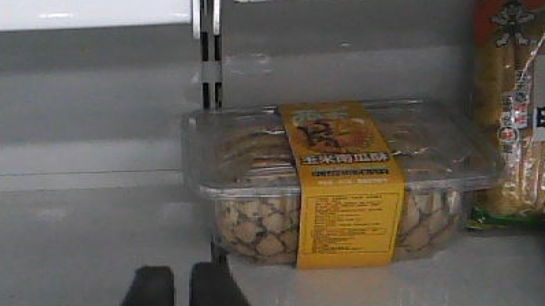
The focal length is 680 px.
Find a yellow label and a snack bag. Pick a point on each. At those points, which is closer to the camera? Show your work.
Yellow label: pixel (352, 187), depth ≈ 48.9 cm
Snack bag: pixel (544, 75), depth ≈ 55.2 cm
Compare the depths: 48.9 < 55.2
Answer: yellow label
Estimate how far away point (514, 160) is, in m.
0.562
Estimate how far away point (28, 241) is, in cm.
60.9
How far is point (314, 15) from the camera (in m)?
0.600
